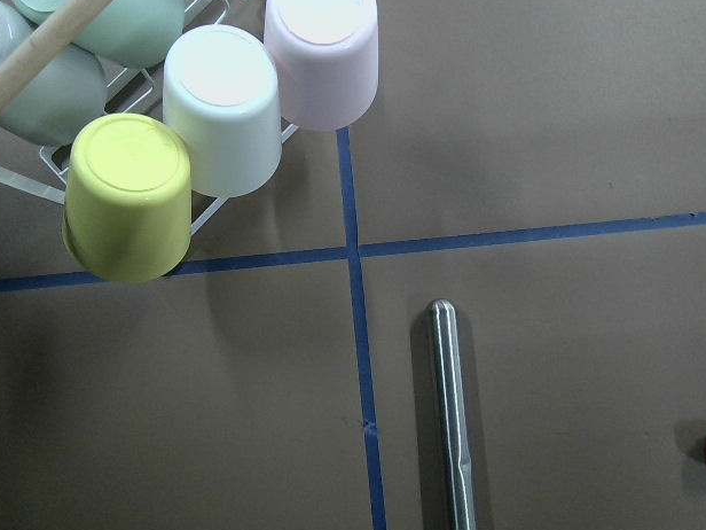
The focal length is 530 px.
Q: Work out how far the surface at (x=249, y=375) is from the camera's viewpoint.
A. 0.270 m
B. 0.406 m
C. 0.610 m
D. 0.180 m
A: B.
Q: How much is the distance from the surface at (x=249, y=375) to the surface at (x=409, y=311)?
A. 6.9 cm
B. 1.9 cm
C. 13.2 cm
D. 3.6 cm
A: C.
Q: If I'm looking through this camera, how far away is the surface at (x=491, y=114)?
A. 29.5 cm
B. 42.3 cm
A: B.
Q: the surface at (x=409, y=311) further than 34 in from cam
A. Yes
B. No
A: B.
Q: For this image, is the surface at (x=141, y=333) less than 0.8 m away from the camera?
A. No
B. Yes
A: B.
